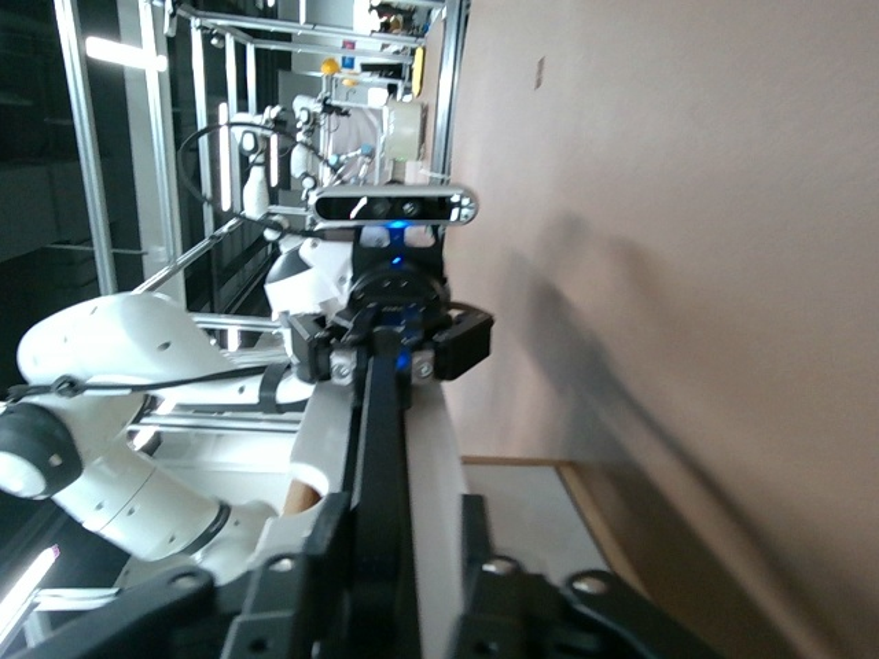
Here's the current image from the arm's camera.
side offset from the gripper to the bar at column 381, row 455: left by 1.0 cm
the bar at column 381, row 455 vertical offset from gripper line, end-effector frame: up by 1.7 cm
TCP advance needed to reach the bar at column 381, row 455: 1.5 cm
